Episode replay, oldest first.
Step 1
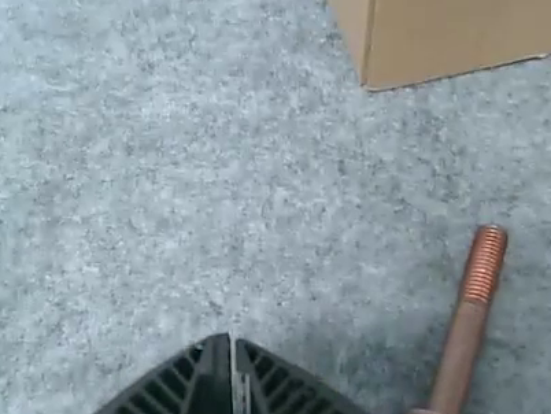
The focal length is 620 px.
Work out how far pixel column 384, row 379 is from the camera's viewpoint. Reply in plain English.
By my estimate, pixel column 384, row 379 is 17.4 cm from the camera.
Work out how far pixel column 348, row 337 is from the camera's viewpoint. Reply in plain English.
In this image, the depth of pixel column 348, row 337 is roughly 18.1 cm.
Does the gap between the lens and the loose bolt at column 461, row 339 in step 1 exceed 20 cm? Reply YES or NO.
NO
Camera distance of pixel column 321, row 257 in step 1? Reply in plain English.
From the lens, pixel column 321, row 257 in step 1 is about 19.5 cm away.
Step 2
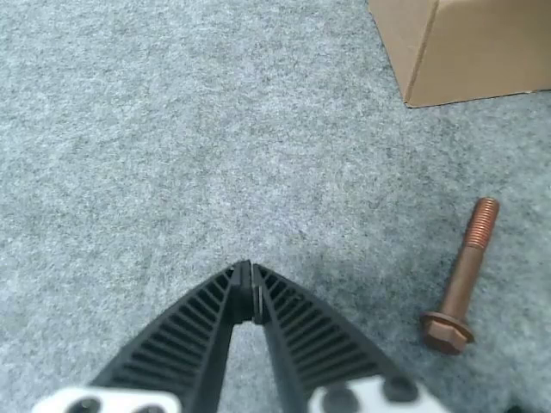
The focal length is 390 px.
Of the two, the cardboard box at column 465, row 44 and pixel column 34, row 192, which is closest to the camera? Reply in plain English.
Between the cardboard box at column 465, row 44 and pixel column 34, row 192, the one closer to the camera is the cardboard box at column 465, row 44.
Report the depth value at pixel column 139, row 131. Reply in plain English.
From the viewpoint of this photo, pixel column 139, row 131 is 22.3 cm away.
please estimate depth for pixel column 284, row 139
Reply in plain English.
Measured from the camera, pixel column 284, row 139 is 21.3 cm away.
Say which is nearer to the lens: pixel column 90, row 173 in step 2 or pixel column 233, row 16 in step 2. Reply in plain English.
Between pixel column 90, row 173 in step 2 and pixel column 233, row 16 in step 2, the one more in the foreground is pixel column 90, row 173 in step 2.
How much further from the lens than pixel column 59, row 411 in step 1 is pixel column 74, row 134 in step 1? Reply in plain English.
The additional distance from the camera to pixel column 74, row 134 in step 1, beyond pixel column 59, row 411 in step 1, is 5.0 cm.
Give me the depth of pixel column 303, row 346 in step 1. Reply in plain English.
Pixel column 303, row 346 in step 1 has a depth from the camera of 18.0 cm.
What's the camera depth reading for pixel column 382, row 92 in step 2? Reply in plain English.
Pixel column 382, row 92 in step 2 lies at roughly 22.3 cm from the camera.
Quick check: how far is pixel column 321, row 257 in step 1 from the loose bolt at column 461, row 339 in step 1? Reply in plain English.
From pixel column 321, row 257 in step 1 to the loose bolt at column 461, row 339 in step 1 it is 4.9 cm.
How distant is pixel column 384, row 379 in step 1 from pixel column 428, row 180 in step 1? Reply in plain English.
The segment joining pixel column 428, row 180 in step 1 and pixel column 384, row 379 in step 1 has a length of 7.0 cm.
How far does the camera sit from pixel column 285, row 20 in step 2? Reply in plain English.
From the lens, pixel column 285, row 20 in step 2 is about 25.7 cm away.
